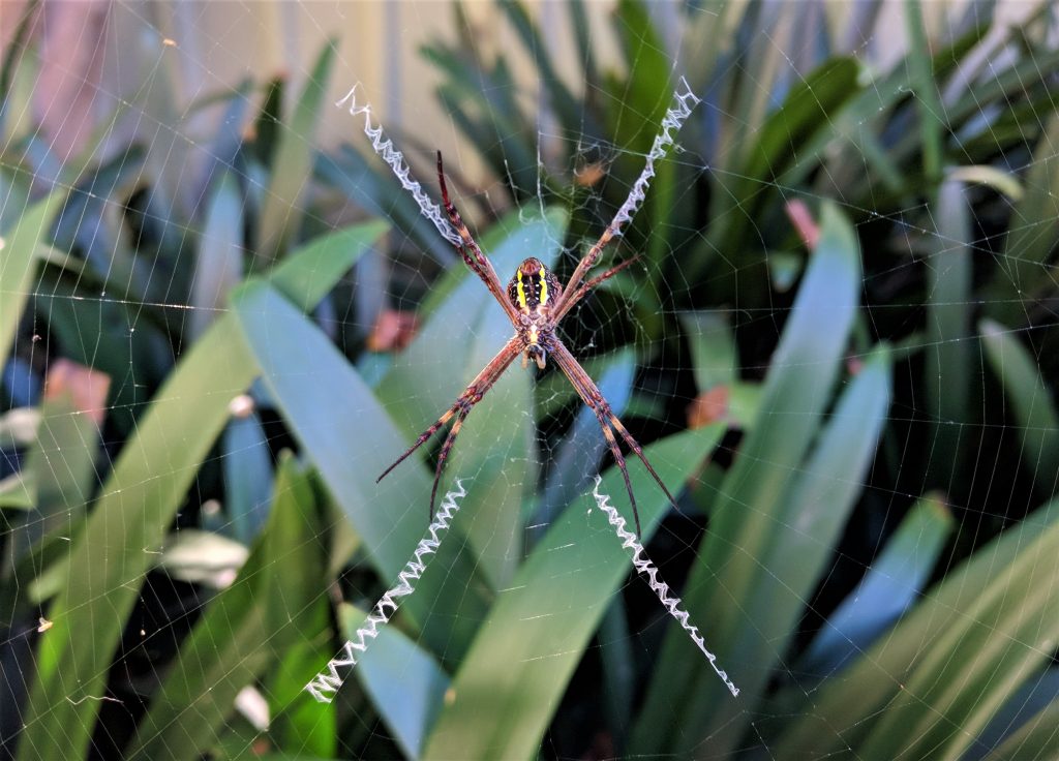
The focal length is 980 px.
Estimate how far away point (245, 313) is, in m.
0.097
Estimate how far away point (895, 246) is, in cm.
12.1
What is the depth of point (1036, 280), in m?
0.106
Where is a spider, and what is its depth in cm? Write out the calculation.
Location: (534, 342)
Opposite edges: (439, 151), (638, 533)
Span in pixels = sqrt((638 - 439)^2 + (533 - 151)^2) = 431 px
Actual span ≈ 5.2 cm
Depth = focal length * actual span / span in pixels = 980 * 5.2 / 431 = 11.8 cm
